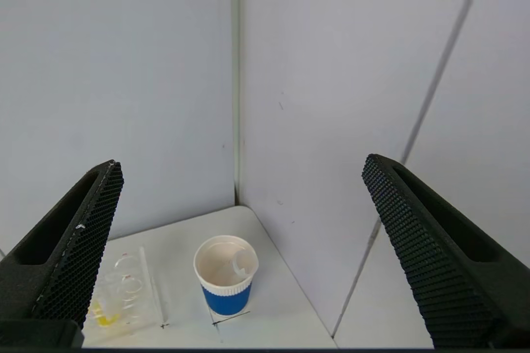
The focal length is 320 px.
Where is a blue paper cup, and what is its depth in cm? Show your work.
Pixel: (225, 285)
Endpoints: (215, 236), (243, 309)
Size in pixels = √((243 - 215)² + (309 - 236)²) = 78 px
True size ≈ 10.2 cm
Distance from the camera = focal length · true size / size in pixels = 320 · 10.2 / 78 = 41.8 cm
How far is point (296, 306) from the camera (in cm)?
43.7
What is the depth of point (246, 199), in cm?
59.8
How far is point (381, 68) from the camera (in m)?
0.220
